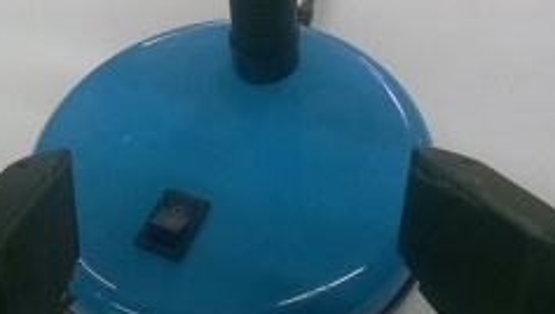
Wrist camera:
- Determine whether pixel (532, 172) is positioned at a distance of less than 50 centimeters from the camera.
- Yes
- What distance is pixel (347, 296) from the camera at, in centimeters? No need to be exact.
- 14 centimeters
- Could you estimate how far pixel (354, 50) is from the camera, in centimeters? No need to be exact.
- 20 centimeters
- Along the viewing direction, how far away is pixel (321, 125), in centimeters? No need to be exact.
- 17 centimeters
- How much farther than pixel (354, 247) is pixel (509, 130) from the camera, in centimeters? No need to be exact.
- 6 centimeters
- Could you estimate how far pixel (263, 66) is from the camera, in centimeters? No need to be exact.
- 18 centimeters
